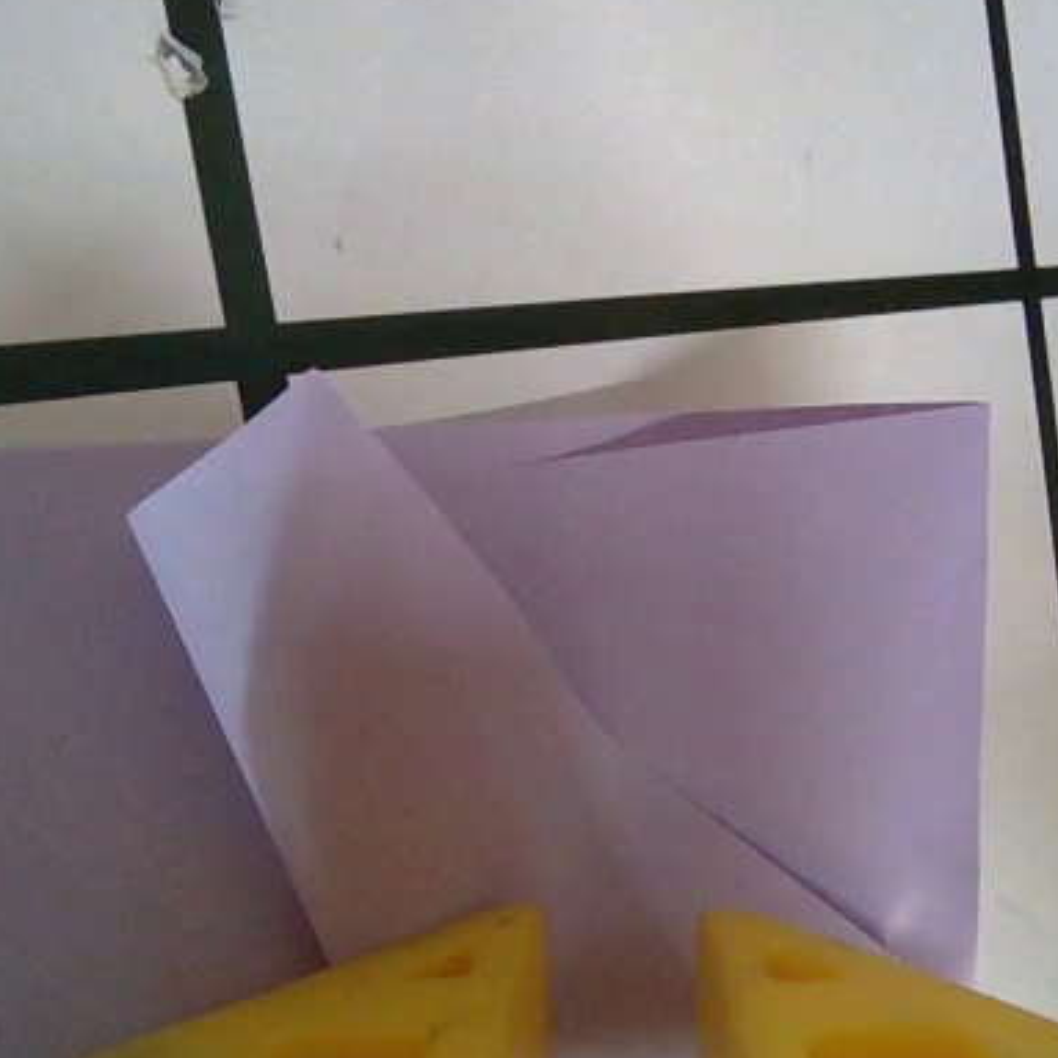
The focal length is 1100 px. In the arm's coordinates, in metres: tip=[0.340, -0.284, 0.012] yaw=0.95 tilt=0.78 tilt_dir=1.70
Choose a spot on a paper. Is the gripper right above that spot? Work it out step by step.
Paper: pixel (562, 680)
Where the gripper would land: (613, 962)
Offset right in the image ≈ -0.004 m
Offset up in the image ≈ 0.025 m
Image right, in the arm's axes = (cos(yaw), sin(yaw)) = (cos(0.95), sin(0.95)) = (0.582, 0.813)
Image up, in the arm's axes = (-sin(yaw), cos(yaw)) = (-0.813, 0.582)
Move = offset right × image right + offset up × image up = -0.004 × (0.582, 0.813) + 0.025 × (-0.813, 0.582) = (-0.023, 0.011) m
New position = tip + move = (0.340, -0.284) + (-0.023, 0.011) = (0.317, -0.273) m
Length of the move = √((-0.023)² + 0.011²) = 0.025 m
Lined up (within 0.02 m)? 0.025 ≥ 0.02, so no
